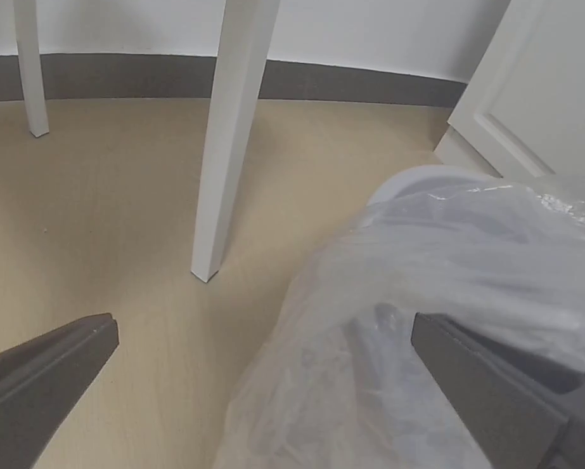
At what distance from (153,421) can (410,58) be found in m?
0.871

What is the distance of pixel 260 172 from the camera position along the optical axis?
52.3 cm

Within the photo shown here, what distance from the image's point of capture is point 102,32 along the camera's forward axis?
1.414 feet

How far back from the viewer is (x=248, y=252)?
1.396 ft

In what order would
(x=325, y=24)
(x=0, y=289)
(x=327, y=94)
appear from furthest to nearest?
(x=327, y=94)
(x=325, y=24)
(x=0, y=289)

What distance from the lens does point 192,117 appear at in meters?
0.561

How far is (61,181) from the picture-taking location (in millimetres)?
392

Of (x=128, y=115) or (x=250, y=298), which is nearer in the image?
(x=250, y=298)

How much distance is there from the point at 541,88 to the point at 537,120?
5.5 centimetres

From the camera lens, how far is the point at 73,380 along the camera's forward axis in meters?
0.071

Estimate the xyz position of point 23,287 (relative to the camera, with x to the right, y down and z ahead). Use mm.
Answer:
(-292, 74, 299)

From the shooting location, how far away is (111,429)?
0.859 ft

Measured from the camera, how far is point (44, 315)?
0.294 meters

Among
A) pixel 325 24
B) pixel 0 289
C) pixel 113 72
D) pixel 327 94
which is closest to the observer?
pixel 0 289

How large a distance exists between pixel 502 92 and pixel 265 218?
0.494m

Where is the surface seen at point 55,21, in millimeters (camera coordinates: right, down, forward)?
(-396, -335, 379)

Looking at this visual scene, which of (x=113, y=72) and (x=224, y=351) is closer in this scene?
(x=224, y=351)

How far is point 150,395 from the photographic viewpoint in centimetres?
29.2

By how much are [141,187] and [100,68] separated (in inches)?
10.42

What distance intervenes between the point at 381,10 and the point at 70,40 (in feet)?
2.075

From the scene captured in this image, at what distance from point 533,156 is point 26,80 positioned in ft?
2.733

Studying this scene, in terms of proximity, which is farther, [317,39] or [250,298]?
[317,39]

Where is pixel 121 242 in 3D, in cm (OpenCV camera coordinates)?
(-20.8, 1.6, 37.5)
